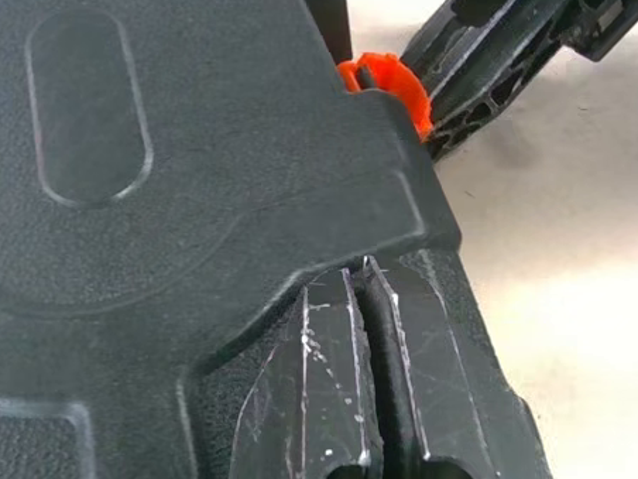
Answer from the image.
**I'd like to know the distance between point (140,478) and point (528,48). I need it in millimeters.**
141mm.

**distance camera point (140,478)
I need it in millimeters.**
83mm.

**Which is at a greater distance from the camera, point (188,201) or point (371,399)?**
Point (188,201).

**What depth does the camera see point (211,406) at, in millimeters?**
88mm.

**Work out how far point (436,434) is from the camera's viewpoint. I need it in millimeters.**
59mm.

